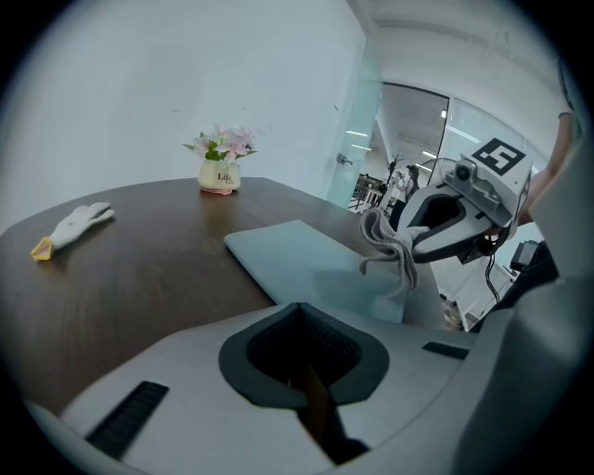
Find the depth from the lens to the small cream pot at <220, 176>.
344 mm or so.

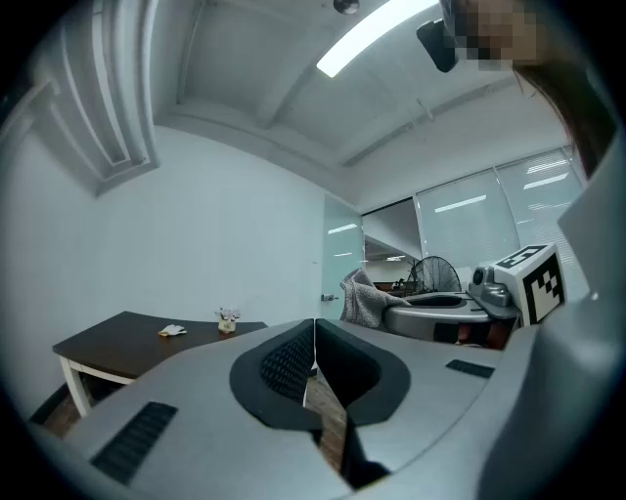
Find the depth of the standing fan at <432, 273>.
1408 mm or so.

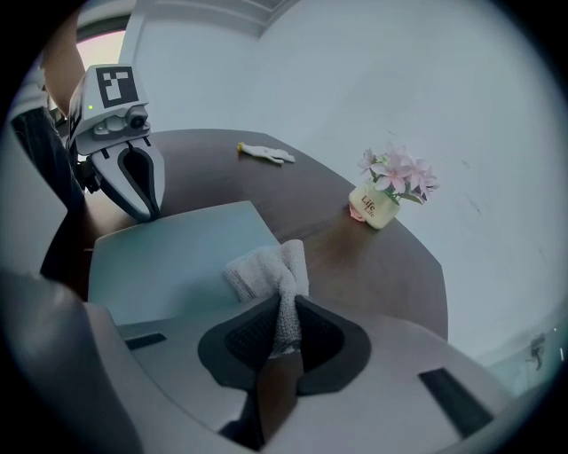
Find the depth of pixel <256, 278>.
125 mm or so.

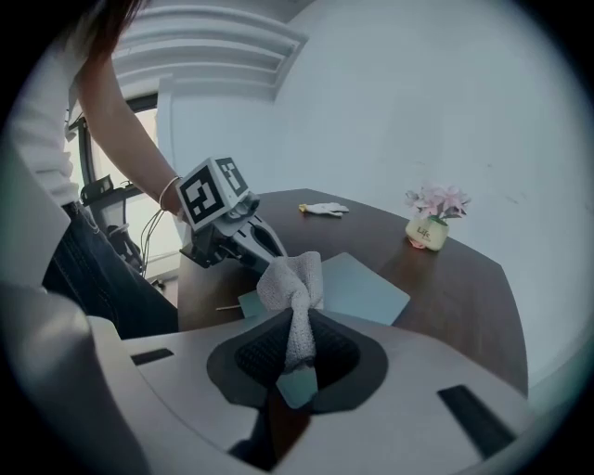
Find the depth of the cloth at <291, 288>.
121 mm or so.

